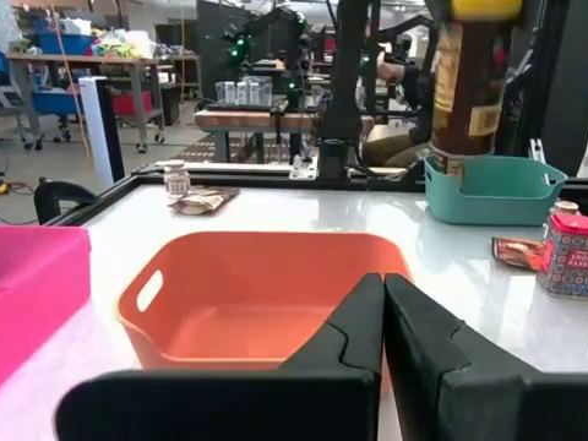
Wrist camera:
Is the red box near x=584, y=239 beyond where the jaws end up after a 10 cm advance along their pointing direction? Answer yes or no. Yes.
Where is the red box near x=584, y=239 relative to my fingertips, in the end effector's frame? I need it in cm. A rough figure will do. The hand-frame displacement from the fingertips to the red box near x=584, y=239 is 23 cm to the right, 10 cm down and 28 cm forward.
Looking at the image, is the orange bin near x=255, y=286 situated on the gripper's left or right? Looks like left.
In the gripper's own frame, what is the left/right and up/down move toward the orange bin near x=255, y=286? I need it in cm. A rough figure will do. Move the gripper 10 cm to the left and 13 cm down.
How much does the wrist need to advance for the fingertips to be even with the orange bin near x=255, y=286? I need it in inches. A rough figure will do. 9 in or so.
